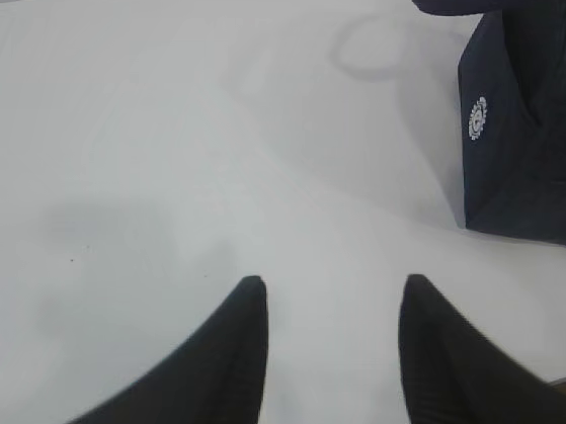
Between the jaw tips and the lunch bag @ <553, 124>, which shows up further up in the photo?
In the photo, the lunch bag @ <553, 124> appears further up.
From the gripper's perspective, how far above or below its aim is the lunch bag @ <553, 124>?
You need 0.4 centimetres up.
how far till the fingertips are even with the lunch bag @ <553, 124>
Approx. 16.1 centimetres.
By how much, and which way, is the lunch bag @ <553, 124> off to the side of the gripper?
11.9 centimetres right or so.
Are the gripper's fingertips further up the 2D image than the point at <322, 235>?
No.
